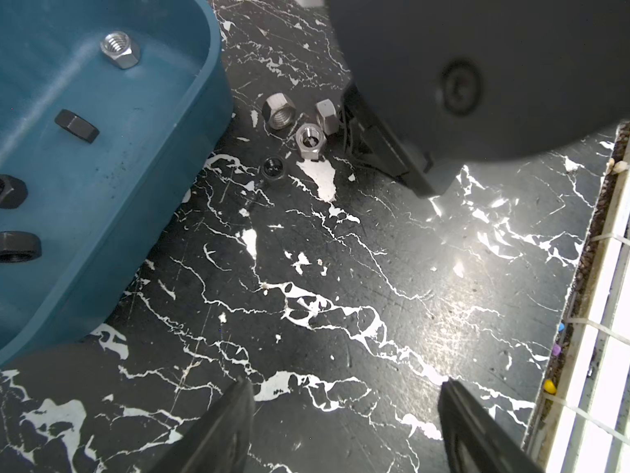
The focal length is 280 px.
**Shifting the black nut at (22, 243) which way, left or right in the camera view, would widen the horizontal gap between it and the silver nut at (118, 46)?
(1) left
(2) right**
(1)

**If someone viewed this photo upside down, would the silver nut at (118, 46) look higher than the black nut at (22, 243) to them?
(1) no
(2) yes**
(1)

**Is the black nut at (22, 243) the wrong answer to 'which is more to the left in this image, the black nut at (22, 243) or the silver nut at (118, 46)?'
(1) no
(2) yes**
(1)

